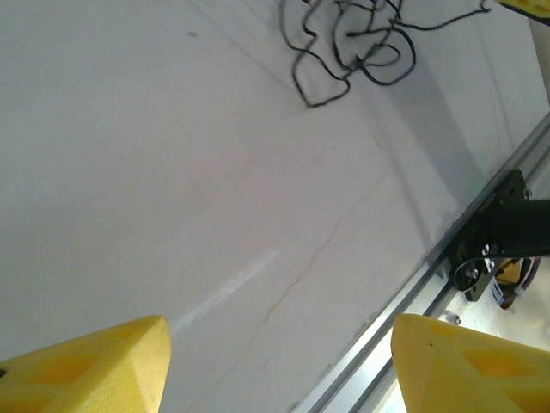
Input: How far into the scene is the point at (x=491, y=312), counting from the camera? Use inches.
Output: 15.1 in
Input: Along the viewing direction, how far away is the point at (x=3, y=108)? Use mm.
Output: 144 mm
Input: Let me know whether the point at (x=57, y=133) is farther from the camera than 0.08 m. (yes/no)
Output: Yes
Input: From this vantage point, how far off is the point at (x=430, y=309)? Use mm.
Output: 316 mm
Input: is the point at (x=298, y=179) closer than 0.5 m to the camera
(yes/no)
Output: Yes
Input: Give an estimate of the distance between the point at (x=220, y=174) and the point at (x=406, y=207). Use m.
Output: 0.183 m
